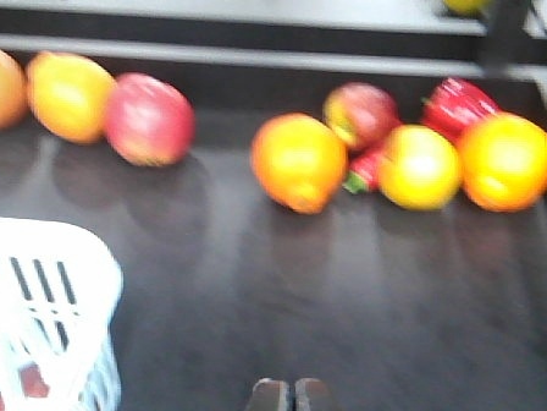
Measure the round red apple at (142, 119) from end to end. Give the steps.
Actual size ≈ 9.3 cm
Endpoints: (107, 114), (194, 127)
Size in pixels = √((194 - 107)² + (127 - 114)²) = 88 px
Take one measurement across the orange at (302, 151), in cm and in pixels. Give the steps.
Actual size ≈ 9.1 cm
Endpoints: (272, 197), (321, 123)
Size in pixels = √((321 - 272)² + (197 - 123)²) = 89 px
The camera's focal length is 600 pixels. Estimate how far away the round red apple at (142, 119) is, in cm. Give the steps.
Depth = focal length · actual size / size in pixels = 600 · 9.3 / 88 = 63.4 cm
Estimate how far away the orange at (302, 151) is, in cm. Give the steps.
Depth = focal length · actual size / size in pixels = 600 · 9.1 / 89 = 61.3 cm
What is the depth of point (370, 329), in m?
0.552
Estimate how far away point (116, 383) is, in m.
0.480
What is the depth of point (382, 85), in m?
0.742
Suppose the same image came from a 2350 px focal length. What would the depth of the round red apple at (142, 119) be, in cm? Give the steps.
Depth = focal length · actual size / size in pixels = 2350 · 9.3 / 88 = 248.4 cm
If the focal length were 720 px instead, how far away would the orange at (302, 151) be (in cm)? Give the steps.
Depth = focal length · actual size / size in pixels = 720 · 9.1 / 89 = 73.6 cm
